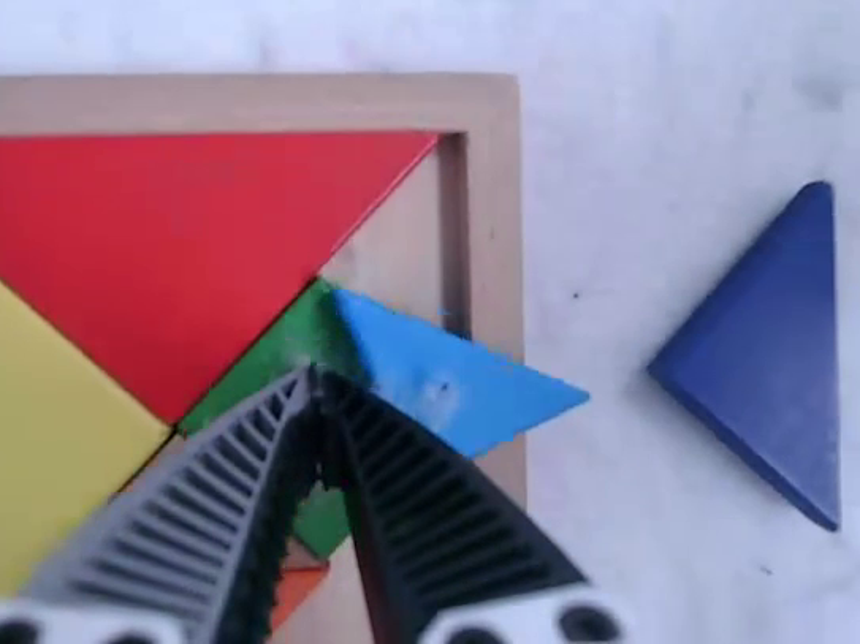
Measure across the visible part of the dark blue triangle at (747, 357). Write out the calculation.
Actual size ≈ 3.3 cm
Opposite edges: (651, 360), (836, 356)
Apparent size = √((836 − 651)² + (360 − 356)²) = 185 px
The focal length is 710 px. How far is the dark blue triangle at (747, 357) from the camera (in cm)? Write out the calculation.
Depth = focal length × actual size ÷ apparent size = 710 × 3.3 ÷ 185 = 12.7 cm
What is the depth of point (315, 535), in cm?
12.4
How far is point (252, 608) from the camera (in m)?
0.086
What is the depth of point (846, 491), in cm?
14.2
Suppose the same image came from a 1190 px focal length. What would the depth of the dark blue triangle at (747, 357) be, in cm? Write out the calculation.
Depth = focal length × actual size ÷ apparent size = 1190 × 3.3 ÷ 185 = 21.2 cm
